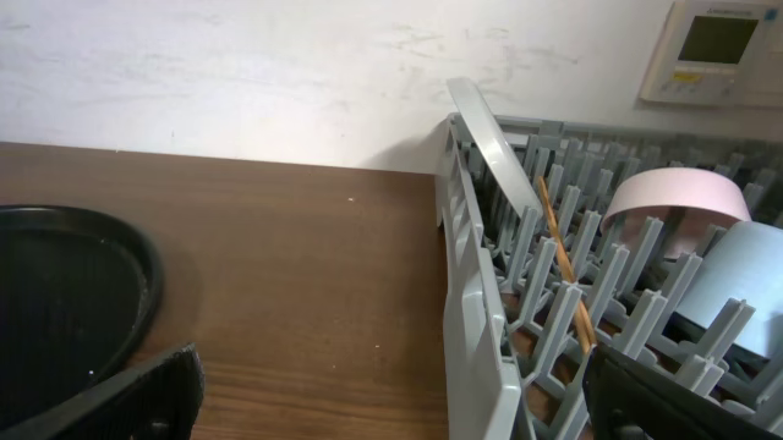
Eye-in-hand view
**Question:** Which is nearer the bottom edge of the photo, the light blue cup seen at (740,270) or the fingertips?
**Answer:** The fingertips are nearer the bottom of the photo than the light blue cup seen at (740,270).

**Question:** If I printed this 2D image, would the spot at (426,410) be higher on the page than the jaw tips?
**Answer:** Nope.

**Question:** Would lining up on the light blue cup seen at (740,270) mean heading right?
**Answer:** Yep

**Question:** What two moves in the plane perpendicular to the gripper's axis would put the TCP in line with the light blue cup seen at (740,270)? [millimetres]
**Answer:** The gripper should go 251 millimetres to the right and 79 millimetres down.

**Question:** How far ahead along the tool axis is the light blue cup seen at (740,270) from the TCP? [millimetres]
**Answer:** Around 170 millimetres to go.

